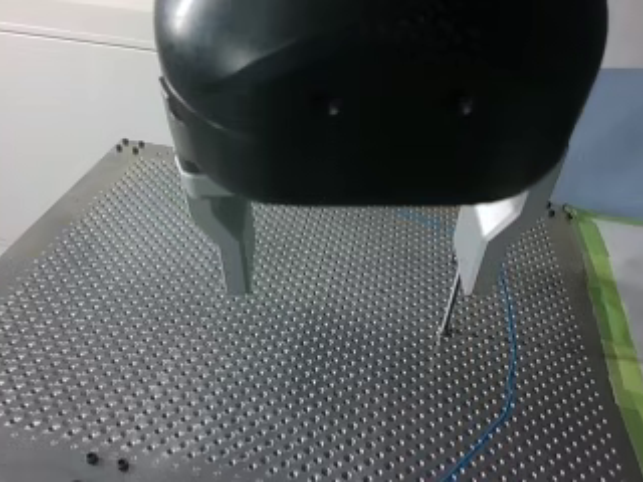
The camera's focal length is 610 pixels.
[request] Under 0.39 m from the camera, the thin post @ (449, 314)? (Y/N)
[reply] N
[request] Estimate how far from the lens pixel (33, 25) is.
[reply] roughly 1.544 m
[request] How far do you reckon pixel (33, 334) is from pixel (487, 416)?
[reply] roughly 0.517 m
[request] Estimate the distance that separates the thin post @ (449, 314) and pixel (103, 424).
[reply] roughly 0.415 m
[request] How do pixel (103, 424) and pixel (637, 37) compare, which is closer to the camera?
[reply] pixel (103, 424)
